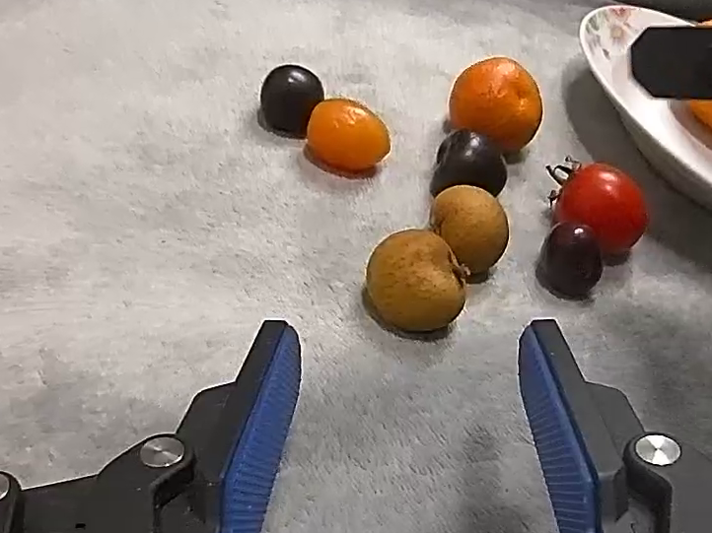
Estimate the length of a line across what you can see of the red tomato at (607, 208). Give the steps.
Actual span ~ 3.5 cm
Edges: (562, 178), (643, 233)
Apparent span = sqrt((643 - 562)**2 + (233 - 178)**2) = 98 px
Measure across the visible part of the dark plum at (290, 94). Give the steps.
Actual span ~ 2.4 cm
Edges: (273, 128), (305, 68)
Apparent span = sqrt((305 - 273)**2 + (128 - 68)**2) = 68 px
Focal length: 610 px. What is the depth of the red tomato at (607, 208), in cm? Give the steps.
Distance = focal length * actual span / apparent span = 610 * 3.5 / 98 = 21.8 cm
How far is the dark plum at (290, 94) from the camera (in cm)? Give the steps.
Distance = focal length * actual span / apparent span = 610 * 2.4 / 68 = 21.5 cm
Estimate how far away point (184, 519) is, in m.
0.066
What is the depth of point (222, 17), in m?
0.255
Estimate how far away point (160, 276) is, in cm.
15.7
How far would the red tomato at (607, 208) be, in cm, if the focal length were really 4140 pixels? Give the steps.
Distance = focal length * actual span / apparent span = 4140 * 3.5 / 98 = 147.9 cm
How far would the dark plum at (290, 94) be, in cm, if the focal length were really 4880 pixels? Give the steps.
Distance = focal length * actual span / apparent span = 4880 * 2.4 / 68 = 172.2 cm
